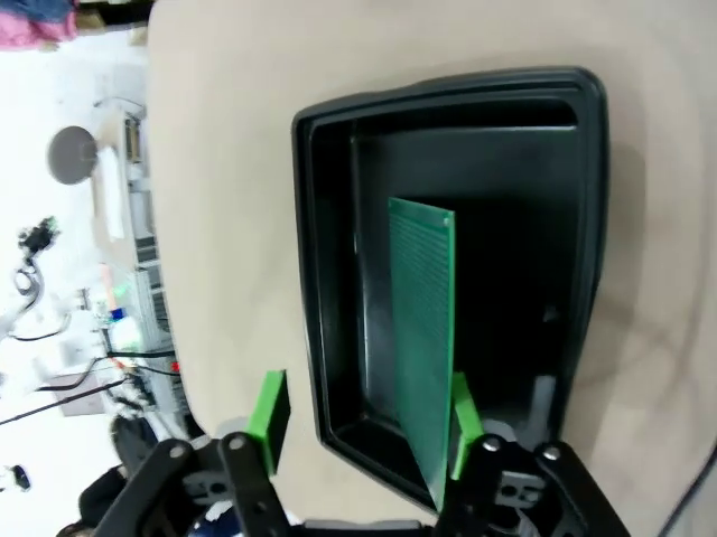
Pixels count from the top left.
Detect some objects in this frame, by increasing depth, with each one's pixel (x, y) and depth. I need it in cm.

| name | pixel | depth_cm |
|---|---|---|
| black plastic tray | [520, 157] | 13.7 |
| green circuit board | [422, 237] | 14.2 |
| round gray disc | [73, 151] | 130.1 |

